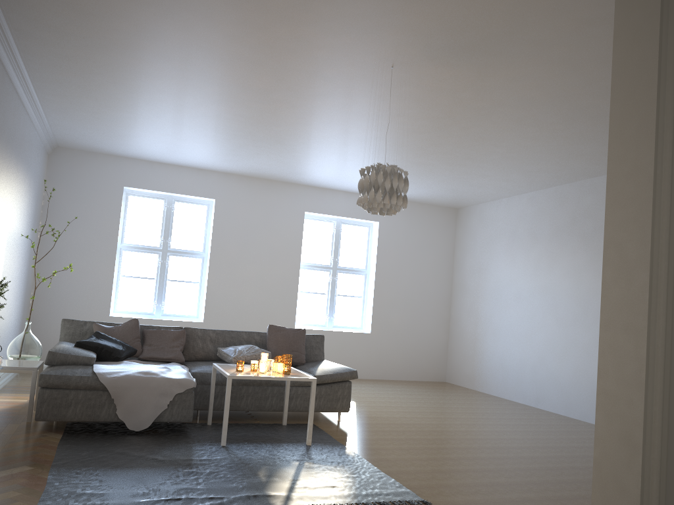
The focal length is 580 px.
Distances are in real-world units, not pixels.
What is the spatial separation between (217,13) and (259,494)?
283 cm

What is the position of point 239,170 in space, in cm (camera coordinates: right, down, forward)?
(-132, -124, 794)

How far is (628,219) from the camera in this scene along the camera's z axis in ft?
4.73

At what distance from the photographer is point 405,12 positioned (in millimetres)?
3379

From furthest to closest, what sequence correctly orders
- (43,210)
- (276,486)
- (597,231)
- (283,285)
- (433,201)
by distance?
(433,201) → (283,285) → (43,210) → (597,231) → (276,486)

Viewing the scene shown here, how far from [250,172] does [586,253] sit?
442cm

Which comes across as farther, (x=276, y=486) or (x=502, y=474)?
(x=502, y=474)

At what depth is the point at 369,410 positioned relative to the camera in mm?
6111

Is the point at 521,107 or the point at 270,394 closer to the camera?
the point at 521,107

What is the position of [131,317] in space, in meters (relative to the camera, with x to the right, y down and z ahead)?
(-2.70, 0.74, 7.66)

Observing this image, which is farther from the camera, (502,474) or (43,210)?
(43,210)

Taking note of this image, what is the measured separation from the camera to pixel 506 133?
5.44 m

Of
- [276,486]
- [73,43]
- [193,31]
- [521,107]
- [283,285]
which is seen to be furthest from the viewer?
[283,285]

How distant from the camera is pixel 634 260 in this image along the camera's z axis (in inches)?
55.7

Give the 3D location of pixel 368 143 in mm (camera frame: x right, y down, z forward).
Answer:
(328, -1245, 6116)

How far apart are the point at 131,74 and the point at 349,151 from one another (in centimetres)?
255

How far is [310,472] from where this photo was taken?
368cm

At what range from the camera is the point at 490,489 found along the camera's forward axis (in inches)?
144

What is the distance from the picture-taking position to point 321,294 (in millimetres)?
8866

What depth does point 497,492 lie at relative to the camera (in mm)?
3603

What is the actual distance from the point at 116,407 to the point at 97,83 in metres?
2.73

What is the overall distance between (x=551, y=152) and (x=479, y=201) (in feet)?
9.17

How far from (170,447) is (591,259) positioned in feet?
16.5
